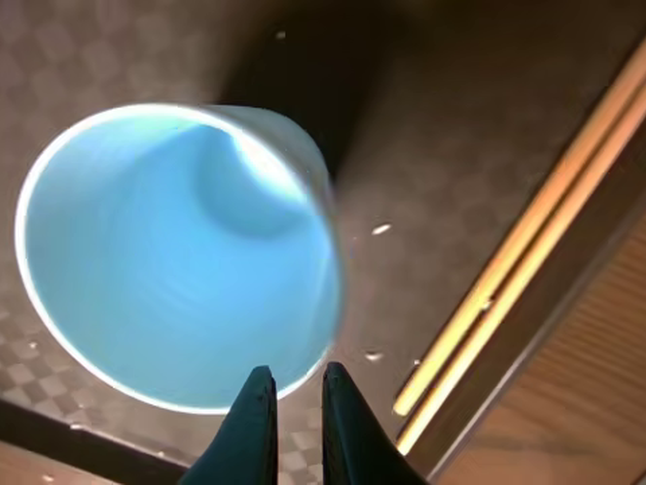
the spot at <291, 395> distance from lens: 8 inches
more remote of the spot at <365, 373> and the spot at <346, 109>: the spot at <365, 373>
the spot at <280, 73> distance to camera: 6 inches
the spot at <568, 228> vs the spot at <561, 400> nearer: the spot at <568, 228>
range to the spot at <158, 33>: 6 inches
